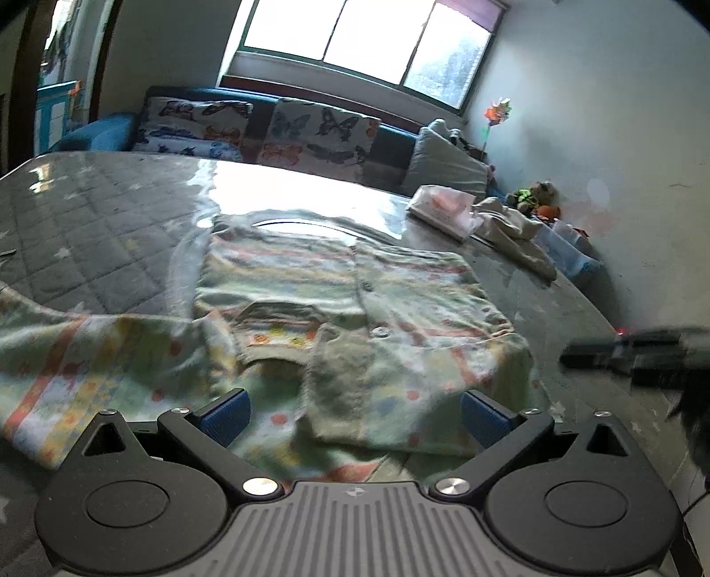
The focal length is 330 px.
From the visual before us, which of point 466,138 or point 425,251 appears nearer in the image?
point 425,251

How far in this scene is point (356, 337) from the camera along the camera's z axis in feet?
0.823

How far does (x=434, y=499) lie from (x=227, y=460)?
0.047 m

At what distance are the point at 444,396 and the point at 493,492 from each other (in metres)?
0.176

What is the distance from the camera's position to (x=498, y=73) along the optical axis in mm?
2165

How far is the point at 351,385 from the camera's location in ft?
0.710

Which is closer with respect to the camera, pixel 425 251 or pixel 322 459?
pixel 322 459

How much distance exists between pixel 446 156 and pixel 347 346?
207.8cm

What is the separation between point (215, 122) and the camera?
56.23 inches

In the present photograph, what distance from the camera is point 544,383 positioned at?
31.3 cm

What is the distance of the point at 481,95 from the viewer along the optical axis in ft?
7.788

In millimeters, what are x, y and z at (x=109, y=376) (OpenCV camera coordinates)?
(-158, 40, 166)

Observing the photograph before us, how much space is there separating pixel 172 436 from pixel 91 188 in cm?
47.0

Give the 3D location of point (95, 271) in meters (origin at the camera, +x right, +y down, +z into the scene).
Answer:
(-0.236, -0.038, 0.229)

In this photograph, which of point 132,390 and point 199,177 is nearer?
point 132,390

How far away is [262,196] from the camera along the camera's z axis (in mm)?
459

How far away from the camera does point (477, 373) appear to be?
25.0 cm

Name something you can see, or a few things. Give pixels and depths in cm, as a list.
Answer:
- sofa (390, 141): 187.7 cm
- gray quilted table (96, 221): 28.3 cm
- shirt (355, 289): 33.6 cm
